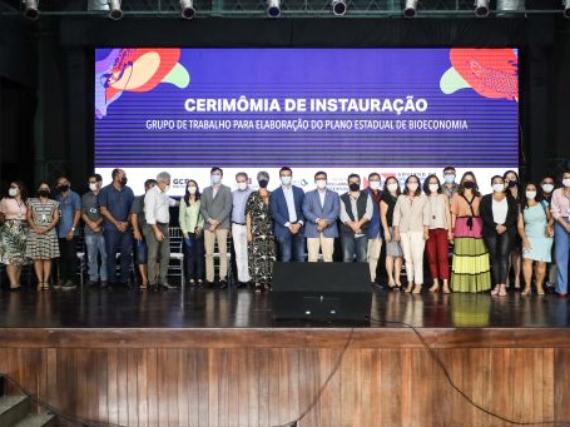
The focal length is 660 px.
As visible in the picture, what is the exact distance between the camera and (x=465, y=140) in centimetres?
966

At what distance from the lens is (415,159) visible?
9679 millimetres

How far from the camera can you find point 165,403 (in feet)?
14.8

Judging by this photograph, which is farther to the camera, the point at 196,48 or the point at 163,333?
the point at 196,48

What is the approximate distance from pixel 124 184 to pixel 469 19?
5371 mm

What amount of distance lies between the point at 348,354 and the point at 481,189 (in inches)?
226

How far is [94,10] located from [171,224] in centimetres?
307

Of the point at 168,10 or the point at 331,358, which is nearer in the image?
the point at 331,358

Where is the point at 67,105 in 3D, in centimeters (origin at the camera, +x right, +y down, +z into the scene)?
(-323, -159, 989)

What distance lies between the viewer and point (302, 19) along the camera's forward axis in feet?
31.5

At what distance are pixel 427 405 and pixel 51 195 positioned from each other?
573 cm

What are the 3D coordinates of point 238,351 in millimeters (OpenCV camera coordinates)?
(-321, 954, 4555)

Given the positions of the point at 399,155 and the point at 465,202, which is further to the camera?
the point at 399,155

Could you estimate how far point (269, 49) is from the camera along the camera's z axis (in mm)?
9712

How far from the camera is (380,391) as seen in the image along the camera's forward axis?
14.9 ft

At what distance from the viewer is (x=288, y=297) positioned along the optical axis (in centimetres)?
476

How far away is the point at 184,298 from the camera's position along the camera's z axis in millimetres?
6499

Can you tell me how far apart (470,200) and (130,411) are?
4.10m

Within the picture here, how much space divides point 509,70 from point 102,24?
231 inches

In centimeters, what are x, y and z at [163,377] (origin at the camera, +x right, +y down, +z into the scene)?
(-84, 113, 454)

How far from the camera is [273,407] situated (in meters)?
4.53

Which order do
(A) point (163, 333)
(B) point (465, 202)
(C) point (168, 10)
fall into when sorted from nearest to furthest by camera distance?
(A) point (163, 333) < (B) point (465, 202) < (C) point (168, 10)

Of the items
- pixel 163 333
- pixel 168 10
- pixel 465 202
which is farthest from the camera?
pixel 168 10
